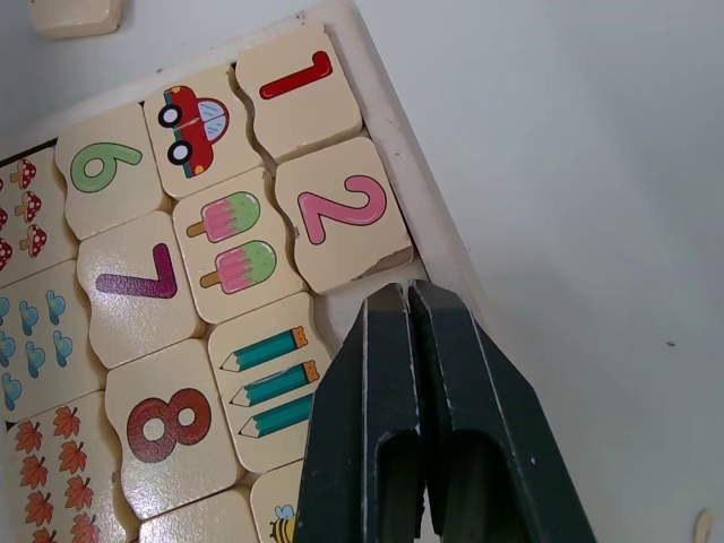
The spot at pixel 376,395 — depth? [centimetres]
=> 6.3cm
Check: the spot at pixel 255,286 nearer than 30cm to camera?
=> Yep
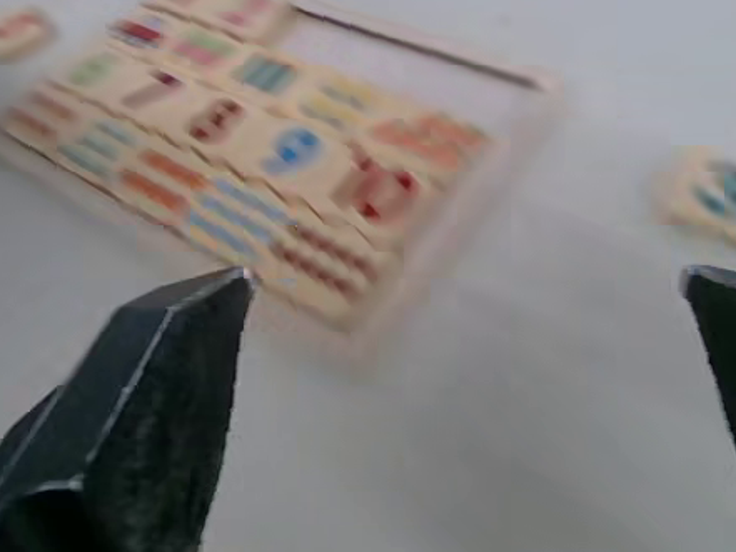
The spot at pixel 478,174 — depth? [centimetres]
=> 21.5cm
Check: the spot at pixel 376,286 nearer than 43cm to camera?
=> Yep
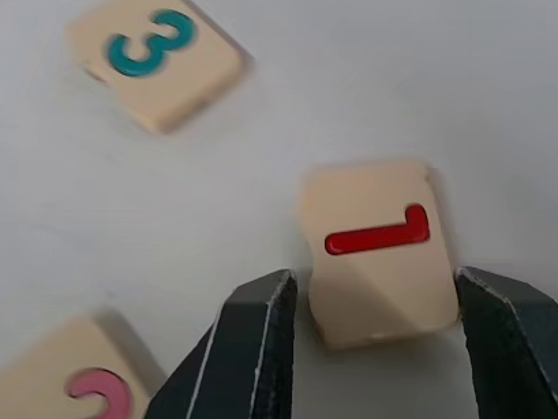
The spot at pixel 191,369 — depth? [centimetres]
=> 6.8cm
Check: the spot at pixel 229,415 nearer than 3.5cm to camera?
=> Nope
